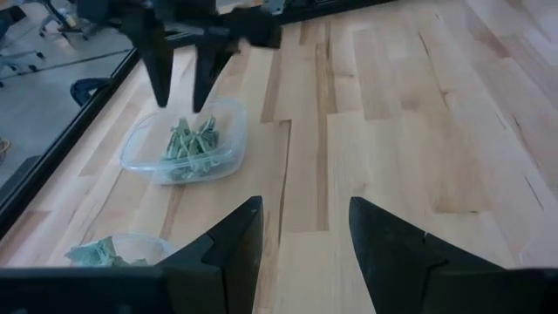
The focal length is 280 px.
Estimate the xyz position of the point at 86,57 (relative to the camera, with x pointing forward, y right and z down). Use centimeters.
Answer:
(309.6, -215.8, -113.3)

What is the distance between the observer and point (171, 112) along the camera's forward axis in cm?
43.6

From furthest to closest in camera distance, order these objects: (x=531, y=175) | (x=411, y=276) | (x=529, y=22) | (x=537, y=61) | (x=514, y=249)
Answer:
(x=529, y=22), (x=537, y=61), (x=531, y=175), (x=514, y=249), (x=411, y=276)

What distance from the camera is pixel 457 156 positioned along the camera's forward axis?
0.862ft

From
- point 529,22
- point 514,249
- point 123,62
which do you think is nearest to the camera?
point 514,249

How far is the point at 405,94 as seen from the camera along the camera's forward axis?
0.334m

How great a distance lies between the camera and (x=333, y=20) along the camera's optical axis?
498 mm

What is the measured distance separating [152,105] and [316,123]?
0.292m

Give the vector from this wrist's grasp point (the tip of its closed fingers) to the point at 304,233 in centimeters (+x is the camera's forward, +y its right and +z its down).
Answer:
(14.3, 1.1, 4.7)

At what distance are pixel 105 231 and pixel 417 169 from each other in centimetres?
33.6

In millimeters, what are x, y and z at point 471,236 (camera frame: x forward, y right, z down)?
(215, 146, 59)

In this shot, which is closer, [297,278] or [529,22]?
[297,278]

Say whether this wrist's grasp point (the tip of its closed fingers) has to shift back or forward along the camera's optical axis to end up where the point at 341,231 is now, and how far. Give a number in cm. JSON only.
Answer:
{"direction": "forward", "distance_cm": 13.5}

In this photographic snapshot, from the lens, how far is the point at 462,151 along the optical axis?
0.265 m

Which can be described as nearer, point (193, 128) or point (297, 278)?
point (297, 278)

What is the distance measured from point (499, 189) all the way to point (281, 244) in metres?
0.189

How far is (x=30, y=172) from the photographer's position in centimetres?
39.6

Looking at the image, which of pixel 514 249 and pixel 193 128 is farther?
pixel 193 128

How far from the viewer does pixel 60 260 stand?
0.302 meters

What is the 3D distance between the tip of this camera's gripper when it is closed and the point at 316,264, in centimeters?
14.0

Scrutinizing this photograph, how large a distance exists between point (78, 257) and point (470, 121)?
14.54 inches

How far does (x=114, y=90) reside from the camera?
0.537m

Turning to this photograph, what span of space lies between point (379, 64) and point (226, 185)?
262 millimetres

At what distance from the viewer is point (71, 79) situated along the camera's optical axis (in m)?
2.796

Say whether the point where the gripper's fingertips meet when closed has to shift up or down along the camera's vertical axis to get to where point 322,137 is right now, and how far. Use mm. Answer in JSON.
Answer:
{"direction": "up", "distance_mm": 44}

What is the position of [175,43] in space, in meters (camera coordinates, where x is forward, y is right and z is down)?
(0.575, -0.217, -0.238)

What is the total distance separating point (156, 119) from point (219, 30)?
0.769ft
